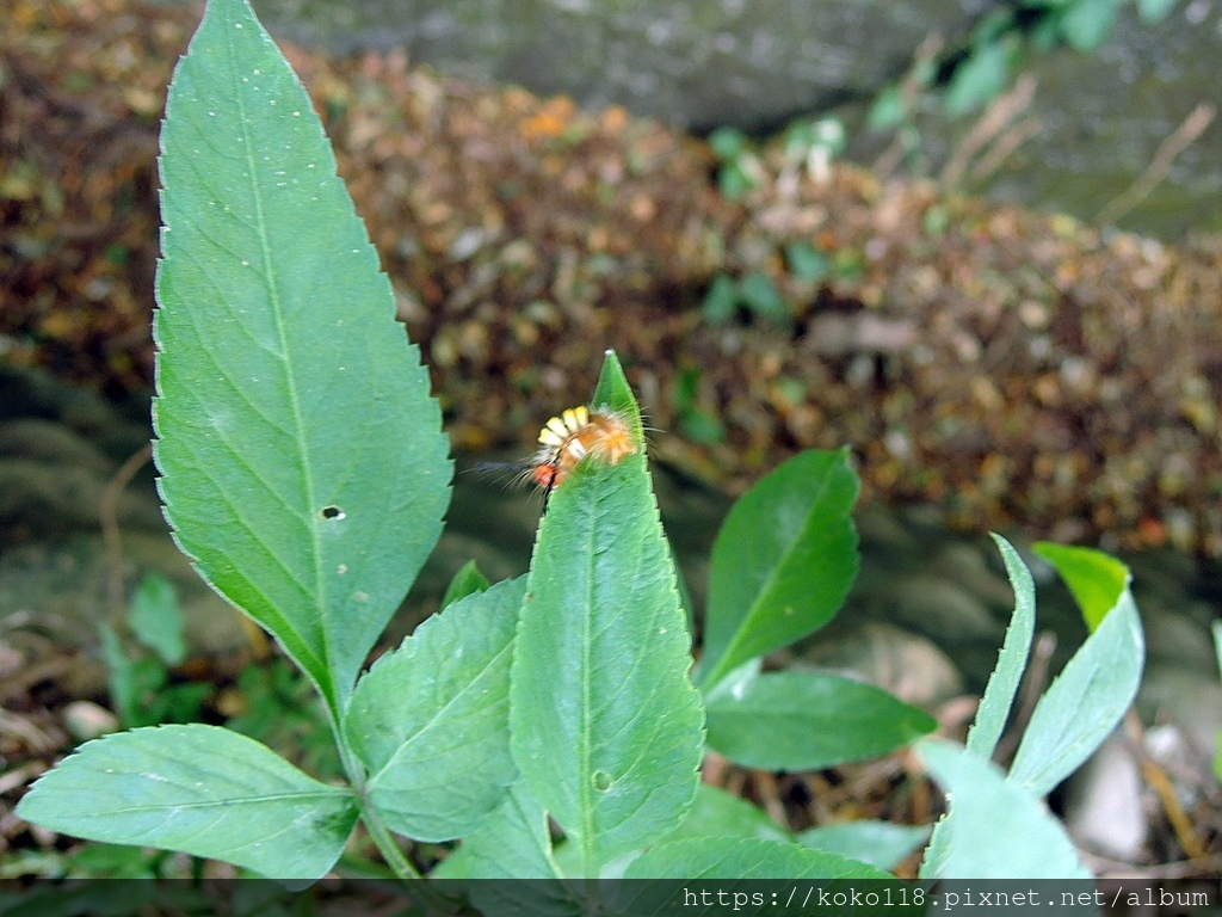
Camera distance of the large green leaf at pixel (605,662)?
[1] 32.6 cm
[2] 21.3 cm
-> [2]
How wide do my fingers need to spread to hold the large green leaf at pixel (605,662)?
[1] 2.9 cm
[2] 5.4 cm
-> [1]
